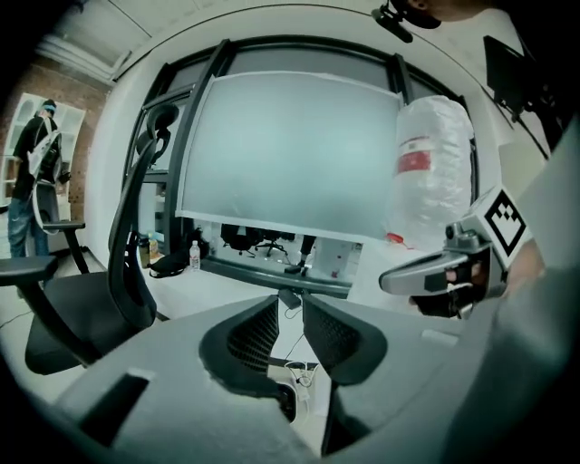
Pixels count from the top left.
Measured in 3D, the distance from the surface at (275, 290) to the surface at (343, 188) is 797 millimetres.
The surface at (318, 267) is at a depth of 1116 millimetres.
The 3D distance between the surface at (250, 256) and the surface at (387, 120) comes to 1473 millimetres.
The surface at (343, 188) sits 826 millimetres from the camera.
